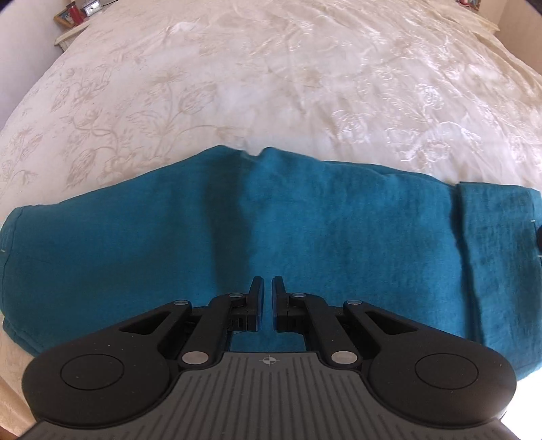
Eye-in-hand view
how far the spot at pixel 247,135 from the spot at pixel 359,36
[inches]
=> Around 13 inches.
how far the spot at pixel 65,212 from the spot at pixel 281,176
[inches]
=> Around 9 inches.
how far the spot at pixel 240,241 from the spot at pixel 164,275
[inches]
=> Around 3 inches.
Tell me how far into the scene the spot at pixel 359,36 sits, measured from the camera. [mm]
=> The spot at pixel 359,36 sits about 351 millimeters away.
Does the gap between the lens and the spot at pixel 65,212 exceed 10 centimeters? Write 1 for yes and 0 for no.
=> 1
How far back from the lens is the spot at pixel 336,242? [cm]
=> Maybe 19 centimeters.
